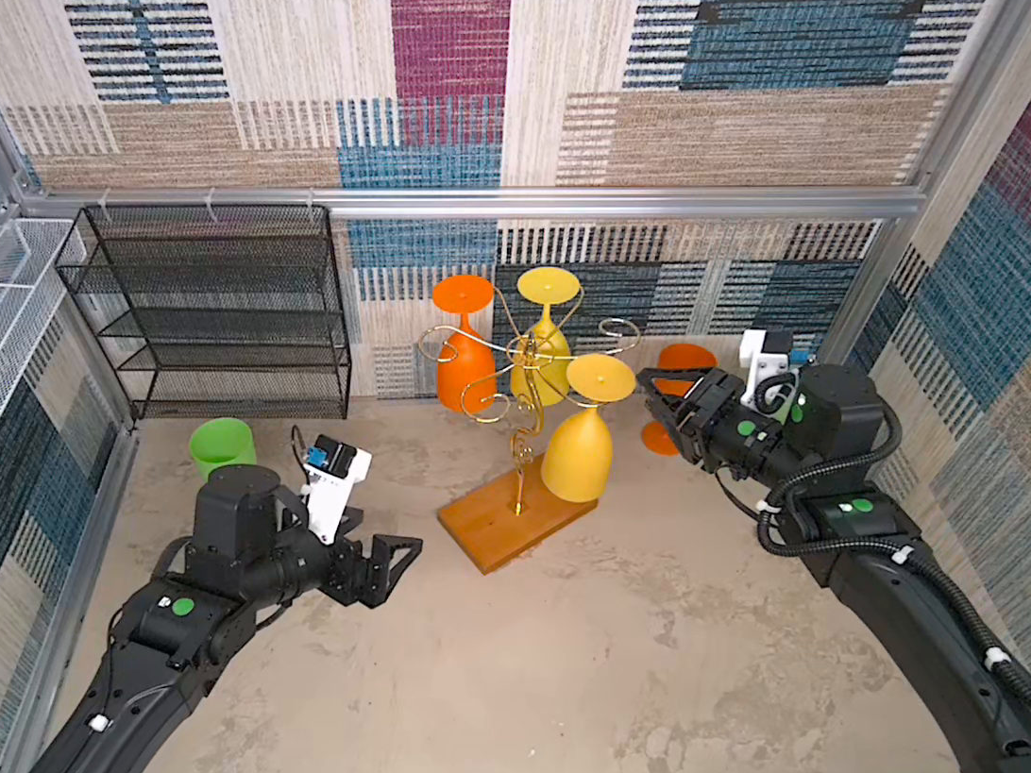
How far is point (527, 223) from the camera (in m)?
1.037
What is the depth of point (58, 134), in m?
0.899
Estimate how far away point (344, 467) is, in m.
0.641
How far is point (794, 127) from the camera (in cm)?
92.6
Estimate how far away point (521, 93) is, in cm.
88.3
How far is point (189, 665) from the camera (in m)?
0.500
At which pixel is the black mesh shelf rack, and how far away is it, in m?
(205, 311), 1.130 m
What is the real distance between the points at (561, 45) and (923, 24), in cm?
42.3
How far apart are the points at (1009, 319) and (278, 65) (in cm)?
91.3
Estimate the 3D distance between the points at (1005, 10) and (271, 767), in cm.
121.3
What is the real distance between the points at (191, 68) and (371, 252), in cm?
32.5
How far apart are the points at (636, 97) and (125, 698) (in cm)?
87.1
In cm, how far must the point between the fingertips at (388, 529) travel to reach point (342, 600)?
11.2
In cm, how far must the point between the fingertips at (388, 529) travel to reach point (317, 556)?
11.8
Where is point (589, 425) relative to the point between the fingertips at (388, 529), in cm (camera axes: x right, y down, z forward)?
22.5, -11.4, 8.0
